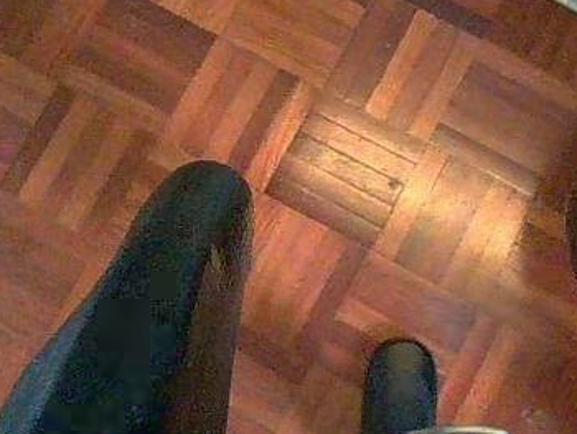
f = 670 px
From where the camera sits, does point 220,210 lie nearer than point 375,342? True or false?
true
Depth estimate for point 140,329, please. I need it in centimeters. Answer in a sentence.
It's roughly 6.5 centimetres from the lens.
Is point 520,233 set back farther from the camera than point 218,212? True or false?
true
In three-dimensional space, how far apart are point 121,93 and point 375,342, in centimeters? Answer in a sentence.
The distance is about 36.2 centimetres.
